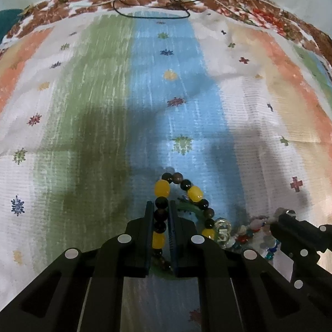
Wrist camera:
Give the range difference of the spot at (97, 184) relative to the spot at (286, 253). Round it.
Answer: About 5 centimetres
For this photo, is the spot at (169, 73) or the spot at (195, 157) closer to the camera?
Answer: The spot at (195, 157)
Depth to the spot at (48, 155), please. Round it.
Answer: About 16 centimetres
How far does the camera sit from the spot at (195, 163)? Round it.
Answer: About 17 centimetres
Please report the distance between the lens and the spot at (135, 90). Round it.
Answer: About 20 centimetres
